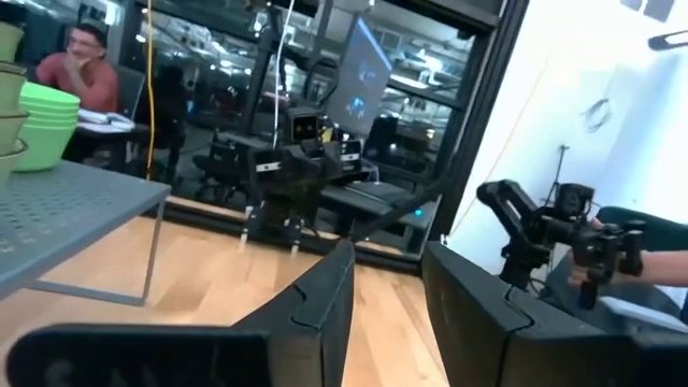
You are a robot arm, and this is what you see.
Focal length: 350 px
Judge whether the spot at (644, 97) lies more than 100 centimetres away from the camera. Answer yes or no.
yes
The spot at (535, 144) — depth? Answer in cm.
263.1 centimetres
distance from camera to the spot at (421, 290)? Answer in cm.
75.5 centimetres
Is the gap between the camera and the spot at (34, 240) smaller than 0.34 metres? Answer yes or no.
yes
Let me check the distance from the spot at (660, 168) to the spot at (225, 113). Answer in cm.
329.5 centimetres
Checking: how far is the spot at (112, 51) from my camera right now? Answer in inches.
92.8 inches
